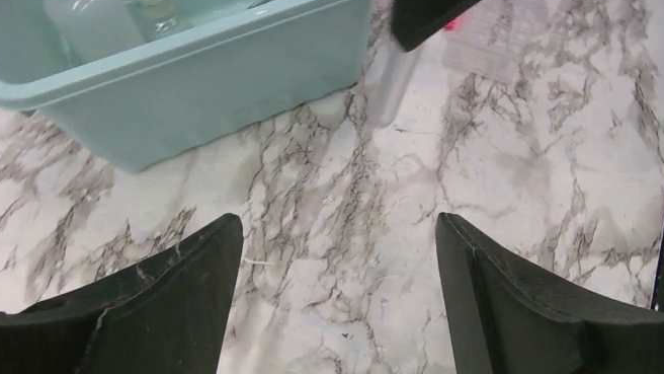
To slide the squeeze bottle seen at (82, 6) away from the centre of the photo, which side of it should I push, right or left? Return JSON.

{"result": "right"}

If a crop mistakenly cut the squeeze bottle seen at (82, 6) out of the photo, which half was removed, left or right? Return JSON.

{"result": "left"}

